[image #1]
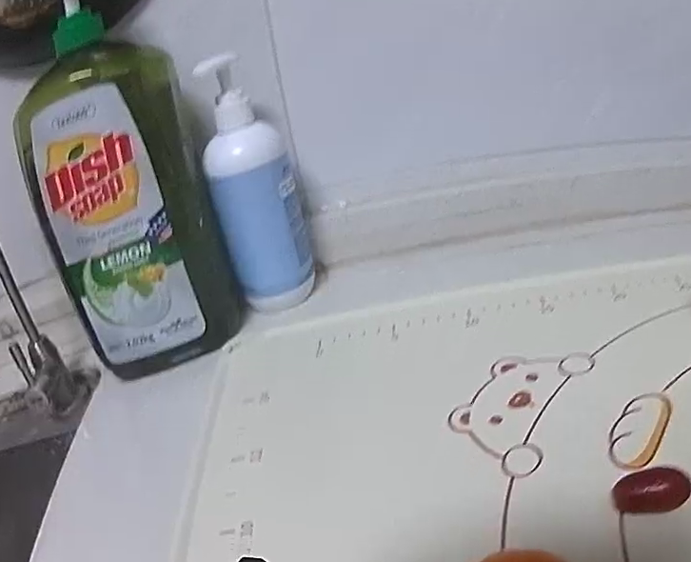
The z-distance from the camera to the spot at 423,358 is 13.5 in.
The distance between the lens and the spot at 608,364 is 11.7 in.
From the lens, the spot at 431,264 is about 17.8 in away.
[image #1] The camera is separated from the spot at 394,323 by 15.1 in.
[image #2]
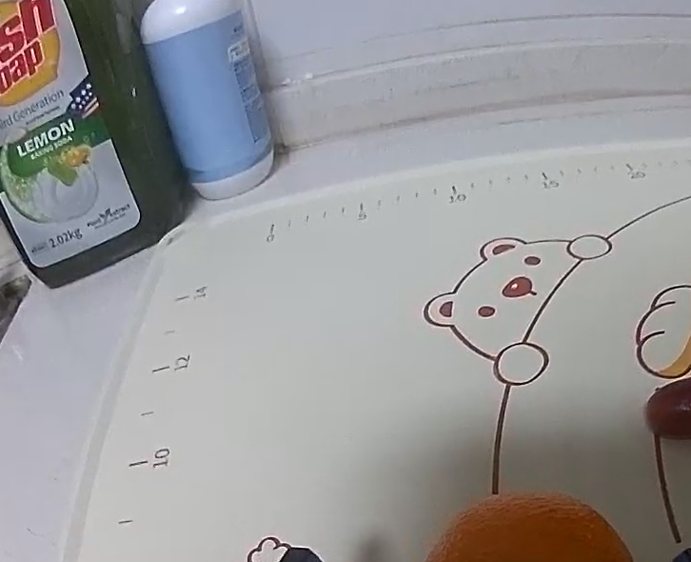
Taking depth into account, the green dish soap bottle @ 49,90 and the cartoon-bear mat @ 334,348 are 8.4 in apart.
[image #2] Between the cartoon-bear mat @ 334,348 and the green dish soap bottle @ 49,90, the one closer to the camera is the cartoon-bear mat.
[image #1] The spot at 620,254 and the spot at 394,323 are 7.1 in apart.
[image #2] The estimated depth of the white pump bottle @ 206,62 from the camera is 12.5 in.
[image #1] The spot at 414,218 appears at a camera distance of 18.6 in.
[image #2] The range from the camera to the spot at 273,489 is 7.0 in.
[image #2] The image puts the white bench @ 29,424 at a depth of 9.6 in.
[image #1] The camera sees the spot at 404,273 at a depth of 17.6 in.
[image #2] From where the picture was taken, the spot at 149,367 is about 9.8 in away.
